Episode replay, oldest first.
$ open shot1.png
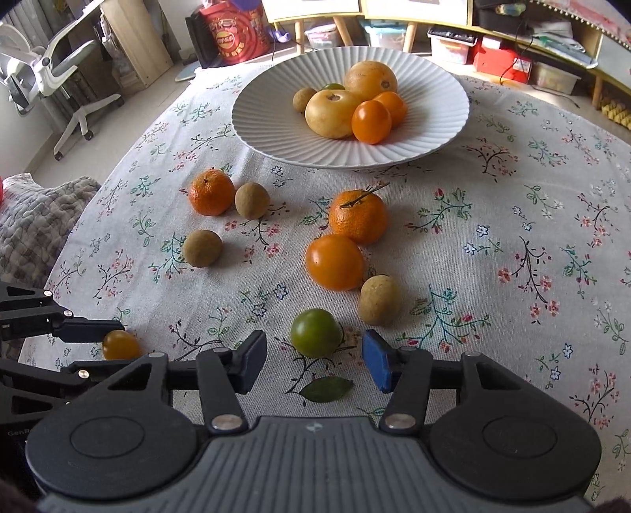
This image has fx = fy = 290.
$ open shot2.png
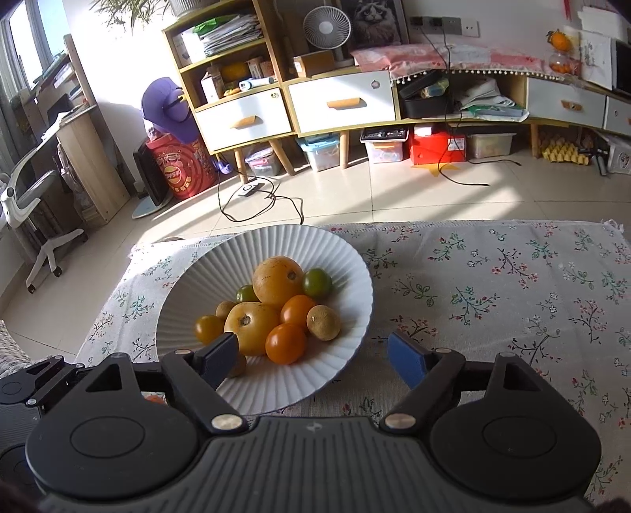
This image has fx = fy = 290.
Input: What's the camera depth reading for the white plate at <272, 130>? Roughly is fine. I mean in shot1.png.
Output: About 0.23m
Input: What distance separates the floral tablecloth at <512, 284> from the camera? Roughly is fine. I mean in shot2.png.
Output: About 0.24m
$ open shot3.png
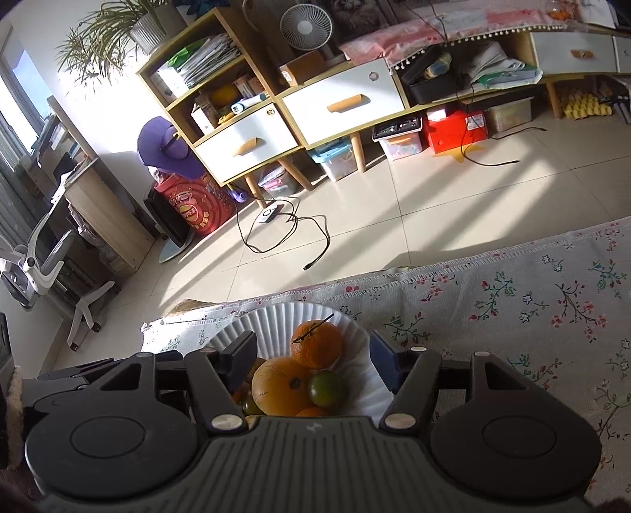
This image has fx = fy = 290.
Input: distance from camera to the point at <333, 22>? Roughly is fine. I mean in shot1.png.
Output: About 0.85m
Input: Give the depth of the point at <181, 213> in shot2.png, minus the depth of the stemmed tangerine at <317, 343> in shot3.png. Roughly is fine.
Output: 1.02m
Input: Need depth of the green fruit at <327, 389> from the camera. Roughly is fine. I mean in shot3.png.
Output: About 0.19m
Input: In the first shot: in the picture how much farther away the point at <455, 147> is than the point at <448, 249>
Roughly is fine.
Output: About 0.04m
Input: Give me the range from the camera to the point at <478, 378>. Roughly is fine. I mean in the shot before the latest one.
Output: About 0.08m
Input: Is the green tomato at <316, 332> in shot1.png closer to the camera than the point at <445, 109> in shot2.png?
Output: Yes
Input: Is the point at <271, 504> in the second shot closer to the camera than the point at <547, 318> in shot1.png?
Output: Yes
